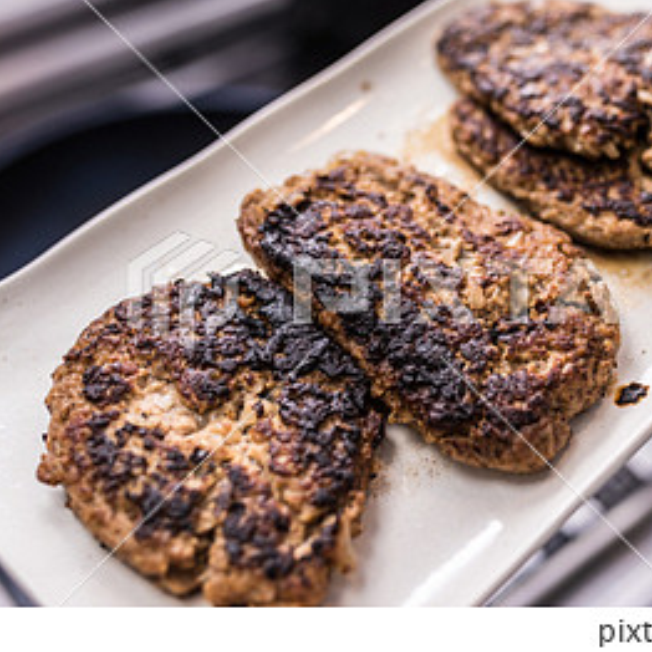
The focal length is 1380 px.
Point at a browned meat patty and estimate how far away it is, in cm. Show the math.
Pixel: (444, 304)
Endpoints: (250, 195), (588, 404)
Apparent span = √((588 - 250)² + (404 - 195)²) = 397 px
Physical span ≈ 11.0 cm
Distance = focal length · physical span / apparent span = 1380 · 11.0 / 397 = 38.2 cm
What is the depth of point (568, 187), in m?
0.41
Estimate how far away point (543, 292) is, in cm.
38.5
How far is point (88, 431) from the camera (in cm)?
35.8
